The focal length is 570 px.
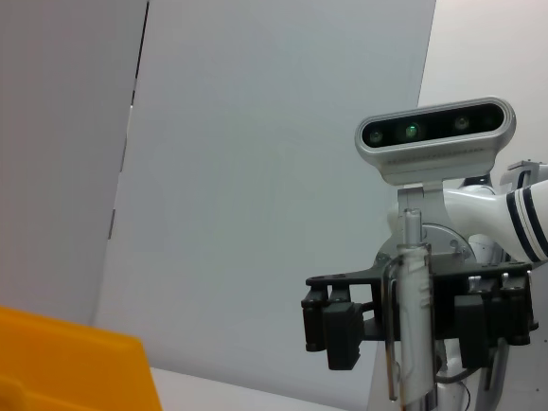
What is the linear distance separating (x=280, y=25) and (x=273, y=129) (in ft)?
0.467

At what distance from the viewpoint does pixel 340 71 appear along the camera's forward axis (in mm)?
776

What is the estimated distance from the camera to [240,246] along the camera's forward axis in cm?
79.7

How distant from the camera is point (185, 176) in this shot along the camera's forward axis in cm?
81.3

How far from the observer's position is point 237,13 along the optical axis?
804 millimetres

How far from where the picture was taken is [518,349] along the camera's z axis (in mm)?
1910

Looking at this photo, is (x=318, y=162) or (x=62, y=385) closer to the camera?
(x=62, y=385)

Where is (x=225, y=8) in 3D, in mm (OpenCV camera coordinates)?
(-67, -275, 807)

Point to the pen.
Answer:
(410,339)

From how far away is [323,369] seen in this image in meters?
0.771

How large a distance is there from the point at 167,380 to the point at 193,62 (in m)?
0.433

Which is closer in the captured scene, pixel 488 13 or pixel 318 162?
pixel 318 162

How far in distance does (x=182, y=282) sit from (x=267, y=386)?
0.185 meters

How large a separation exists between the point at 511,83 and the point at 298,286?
1.856 m

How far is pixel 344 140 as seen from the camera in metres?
0.772

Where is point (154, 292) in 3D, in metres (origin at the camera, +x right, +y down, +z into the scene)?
(-0.169, 0.123, 0.820)

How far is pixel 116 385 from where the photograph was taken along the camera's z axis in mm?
451

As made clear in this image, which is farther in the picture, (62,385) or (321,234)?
(321,234)
